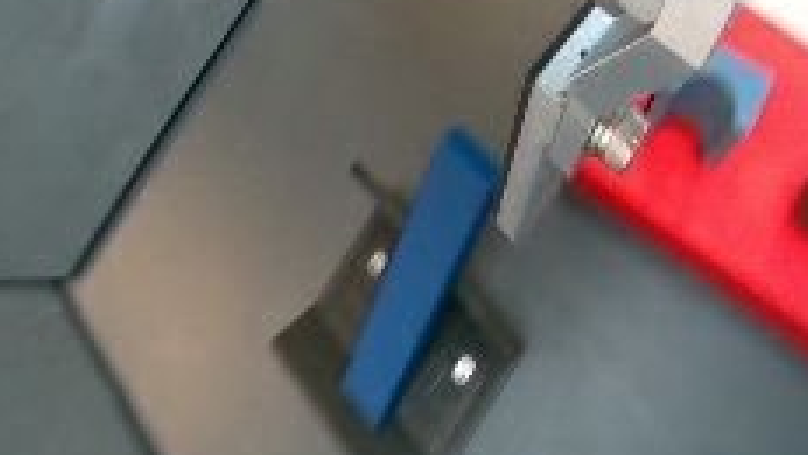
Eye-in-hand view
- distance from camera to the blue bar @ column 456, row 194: 10.5 in
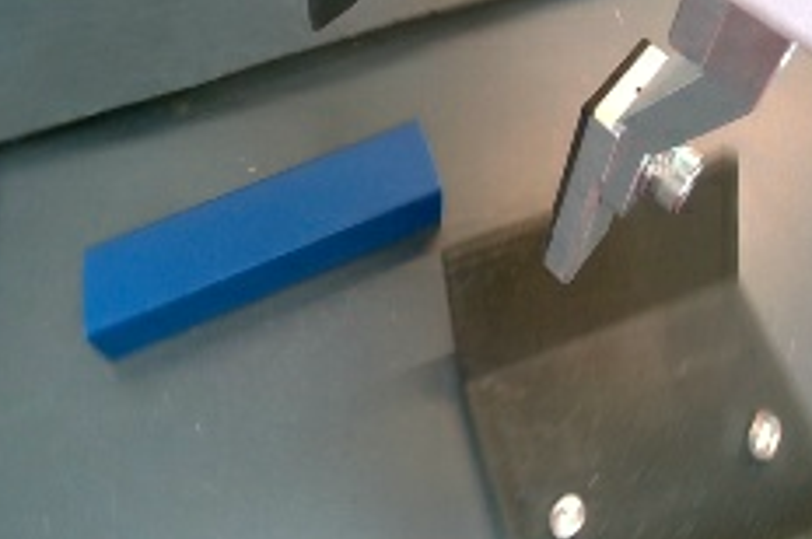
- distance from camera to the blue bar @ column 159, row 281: 8.6 in
